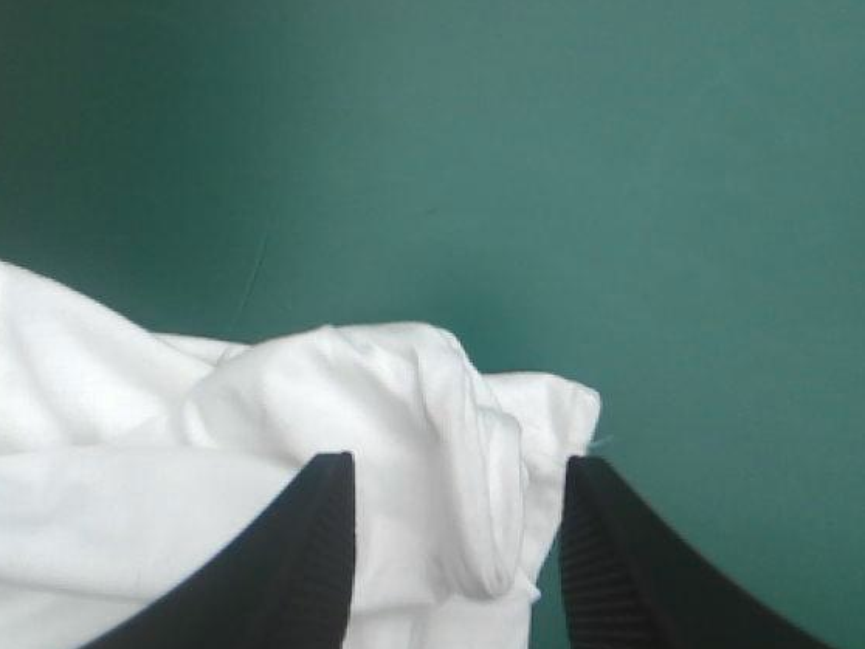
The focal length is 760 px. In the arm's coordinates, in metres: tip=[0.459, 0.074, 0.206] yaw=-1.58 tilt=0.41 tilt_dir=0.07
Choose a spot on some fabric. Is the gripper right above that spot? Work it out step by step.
Fabric: pixel (450, 440)
Spot straight below the gripper: (463, 452)
Gap right in the picture ≈ -0.003 m
Gap up in the picture ≈ 0.003 m
Picture right, in the arm's axes = (cos(yaw), sin(yaw)) = (cos(-1.58), sin(-1.58)) = (-0.009, -1.000)
Picture up, in the arm's axes = (-sin(yaw), cos(yaw)) = (1.000, -0.009)
Move = gap right * picture right + gap up * picture up = -0.003 * (-0.009, -1.000) + 0.003 * (1.000, -0.009) = (0.003, 0.003) m
Goal = tip + move = (0.459, 0.074) + (0.003, 0.003) = (0.462, 0.077) m
Length of the move = sqrt(0.003^2 + 0.003^2) = 0.004 m
Lined up (within 0.02 m)? 0.004 < 0.02, so yes
